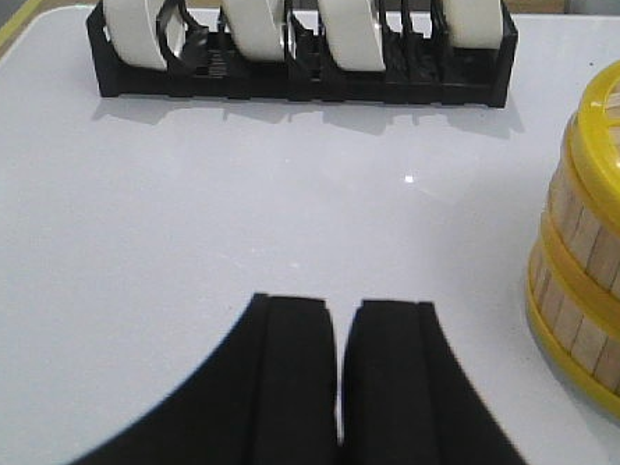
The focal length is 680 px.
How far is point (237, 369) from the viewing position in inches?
3.69

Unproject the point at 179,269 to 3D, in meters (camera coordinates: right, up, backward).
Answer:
(-0.093, -0.026, -0.496)

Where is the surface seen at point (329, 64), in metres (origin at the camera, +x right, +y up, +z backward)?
(0.019, 0.167, -0.670)

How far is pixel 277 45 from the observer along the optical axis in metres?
0.656

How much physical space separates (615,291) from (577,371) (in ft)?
0.229

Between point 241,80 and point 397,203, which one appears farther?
point 241,80

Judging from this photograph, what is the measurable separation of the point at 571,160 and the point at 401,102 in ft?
1.008

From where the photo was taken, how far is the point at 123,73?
672 millimetres

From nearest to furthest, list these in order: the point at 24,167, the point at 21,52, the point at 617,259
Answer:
the point at 617,259
the point at 24,167
the point at 21,52

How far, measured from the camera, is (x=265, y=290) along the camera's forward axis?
48.0 cm

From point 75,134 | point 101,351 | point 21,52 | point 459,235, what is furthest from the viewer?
point 21,52

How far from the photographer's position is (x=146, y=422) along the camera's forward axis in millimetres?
81

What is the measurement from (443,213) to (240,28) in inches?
10.70

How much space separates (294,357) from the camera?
0.098 m

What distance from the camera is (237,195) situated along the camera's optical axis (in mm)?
562

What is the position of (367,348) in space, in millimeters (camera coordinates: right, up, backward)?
(8, -17, -101)

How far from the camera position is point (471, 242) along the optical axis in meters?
0.517

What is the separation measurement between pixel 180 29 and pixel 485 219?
38.4 centimetres

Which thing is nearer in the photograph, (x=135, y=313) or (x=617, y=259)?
(x=617, y=259)

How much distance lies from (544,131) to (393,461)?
608 millimetres

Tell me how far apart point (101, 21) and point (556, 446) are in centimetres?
53.1

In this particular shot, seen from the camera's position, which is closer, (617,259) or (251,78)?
(617,259)

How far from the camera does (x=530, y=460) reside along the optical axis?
0.384 metres
